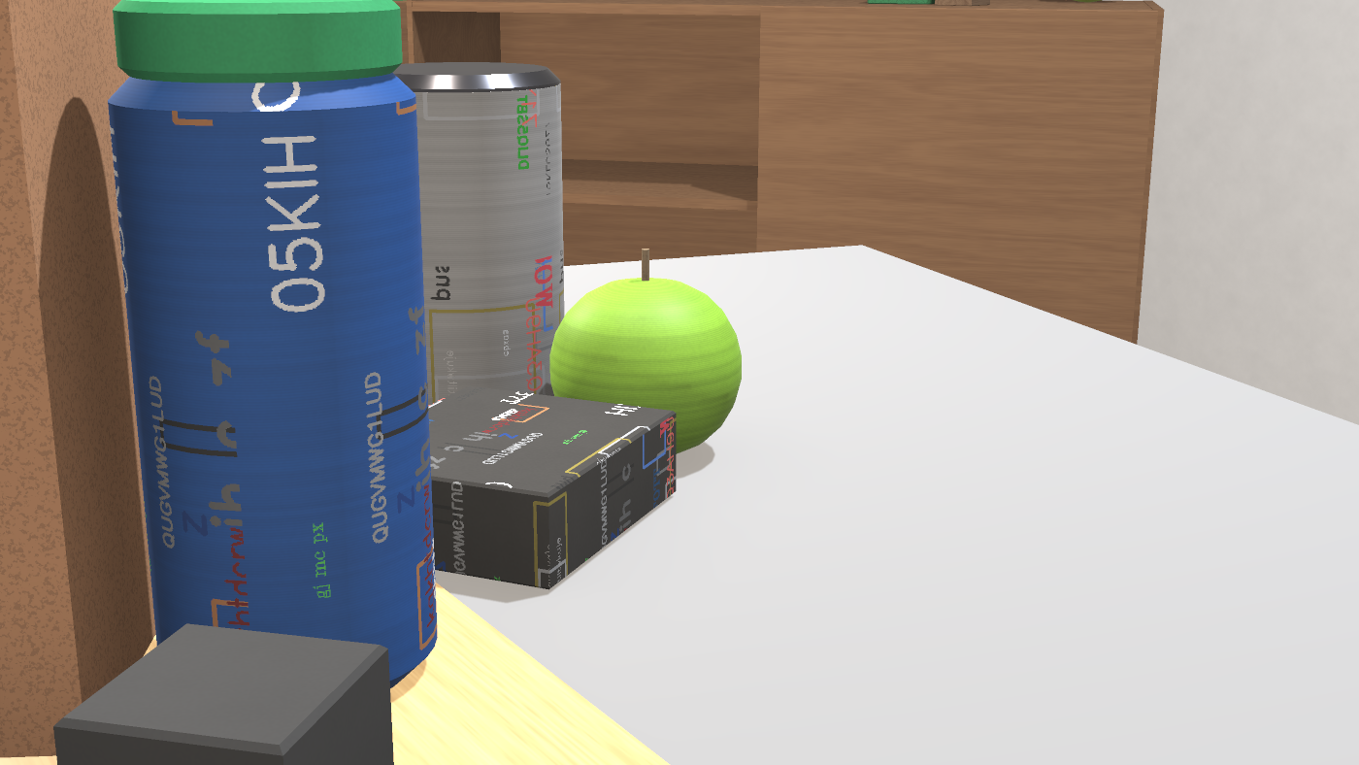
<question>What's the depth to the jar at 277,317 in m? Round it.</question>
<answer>0.31 m</answer>
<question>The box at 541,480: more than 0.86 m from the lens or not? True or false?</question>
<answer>False</answer>
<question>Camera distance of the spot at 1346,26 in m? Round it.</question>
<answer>2.92 m</answer>
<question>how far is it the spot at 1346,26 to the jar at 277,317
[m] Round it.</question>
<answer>2.99 m</answer>
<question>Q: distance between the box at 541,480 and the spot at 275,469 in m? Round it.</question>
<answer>0.10 m</answer>
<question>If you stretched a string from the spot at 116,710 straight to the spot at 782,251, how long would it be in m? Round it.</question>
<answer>0.64 m</answer>
